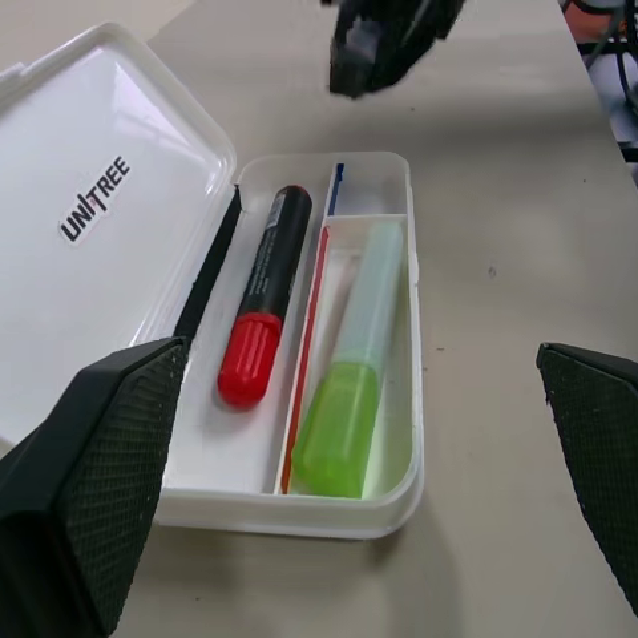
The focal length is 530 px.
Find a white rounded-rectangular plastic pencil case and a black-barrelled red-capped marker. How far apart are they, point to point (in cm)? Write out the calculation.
White rounded-rectangular plastic pencil case: pixel (65, 200), depth ≈ 18.0 cm
Black-barrelled red-capped marker: pixel (266, 295), depth ≈ 20.3 cm
Gap across the image ≈ 7.4 cm
Depth gap = 20.3 - 18.0 = 2.3 cm
Distance = √(gap across the image² + depth gap²) = √(7.4² + 2.3²) = 7.7 cm
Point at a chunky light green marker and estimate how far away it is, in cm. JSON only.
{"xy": [348, 400], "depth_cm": 16.0}
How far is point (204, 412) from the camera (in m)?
0.187
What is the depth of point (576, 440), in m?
0.089
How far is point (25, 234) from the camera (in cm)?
16.3
